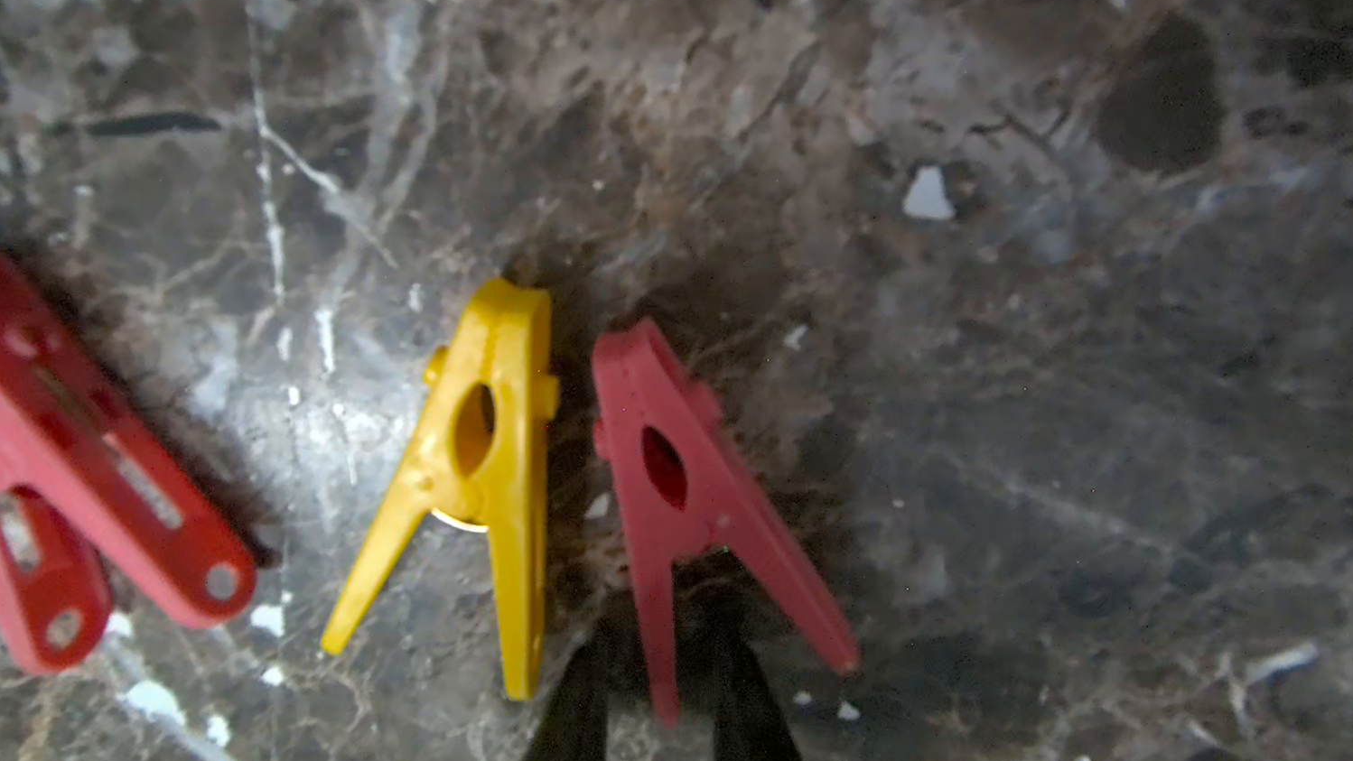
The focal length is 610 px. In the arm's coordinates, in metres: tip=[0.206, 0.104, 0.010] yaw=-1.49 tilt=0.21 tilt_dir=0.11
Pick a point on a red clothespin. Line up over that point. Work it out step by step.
Red clothespin: pixel (691, 494)
Where the gripper would land: (658, 666)
Error right in the image ≈ 0.004 m
Error up in the image ≈ 0.033 m
Image right, in the arm's axes = (cos(yaw), sin(yaw)) = (cos(-1.49), sin(-1.49)) = (0.081, -0.997)
Image up, in the arm's axes = (-sin(yaw), cos(yaw)) = (0.997, 0.081)
Move = error right · image right + error up · image up = 0.004 · (0.081, -0.997) + 0.033 · (0.997, 0.081) = (0.033, -0.001) m
New position = tip + move = (0.206, 0.104) + (0.033, -0.001) = (0.239, 0.103) m
Length of the move = √(0.033² + (-0.001)²) = 0.033 m
Lined up before moving (within 0.02 m)? 0.033 ≥ 0.02, so no
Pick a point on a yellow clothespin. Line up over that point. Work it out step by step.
Yellow clothespin: pixel (468, 475)
Where the gripper would land: (658, 666)
Error right in the image ≈ -0.024 m
Error up in the image ≈ 0.035 m
Image right, in the arm's axes = (cos(yaw), sin(yaw)) = (cos(-1.49), sin(-1.49)) = (0.081, -0.997)
Image up, in the arm's axes = (-sin(yaw), cos(yaw)) = (0.997, 0.081)
Move = error right · image right + error up · image up = -0.024 · (0.081, -0.997) + 0.035 · (0.997, 0.081) = (0.033, 0.027) m
New position = tip + move = (0.206, 0.104) + (0.033, 0.027) = (0.239, 0.131) m
Length of the move = √(0.033² + 0.027²) = 0.043 m
Lined up before moving (within 0.02 m)? 0.043 ≥ 0.02, so no
